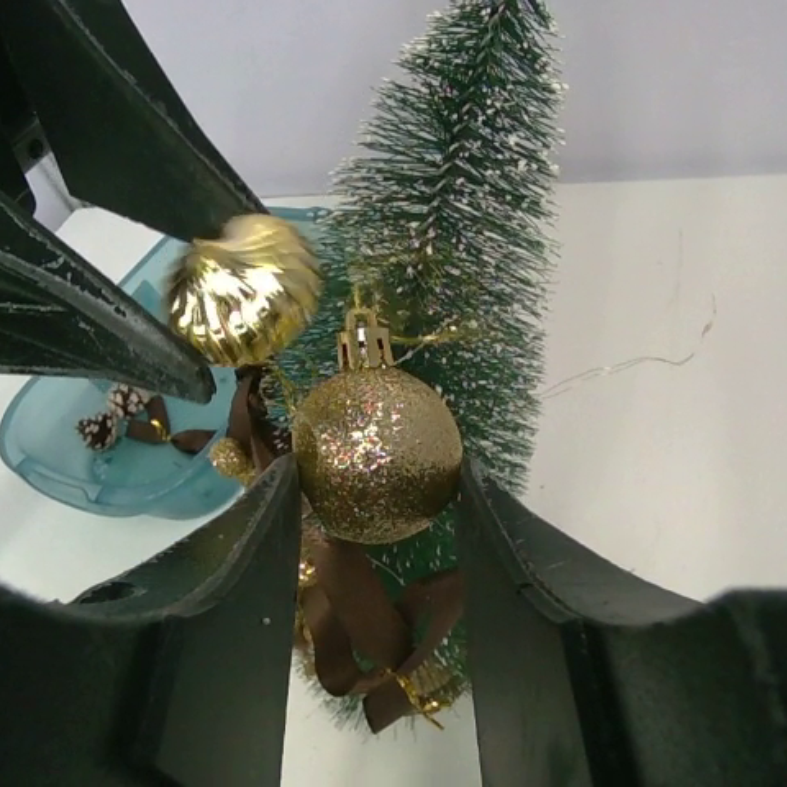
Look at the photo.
Starting at the camera, which would the arm touch after the shorter straight move, the tree or the glittery gold ball?
Answer: the glittery gold ball
A shout from the camera bounces off each object. Which of the tree or the glittery gold ball sends its echo back slower?
Answer: the tree
